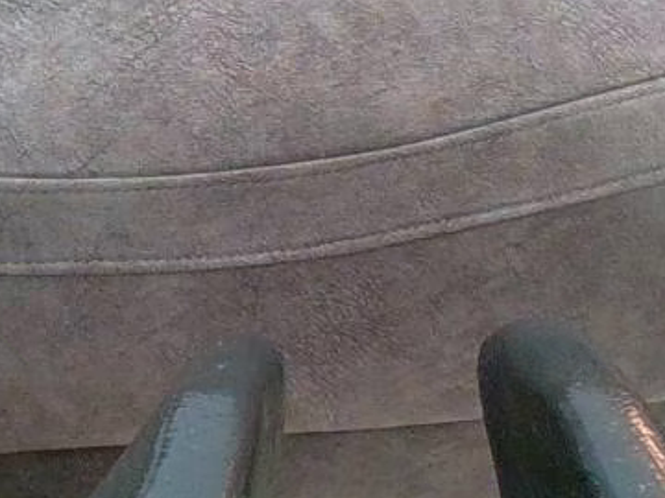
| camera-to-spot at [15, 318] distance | 323 mm |
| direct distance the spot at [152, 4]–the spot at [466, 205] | 164 mm |
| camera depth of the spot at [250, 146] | 313 mm |
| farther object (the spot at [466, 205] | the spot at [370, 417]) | the spot at [370, 417] |
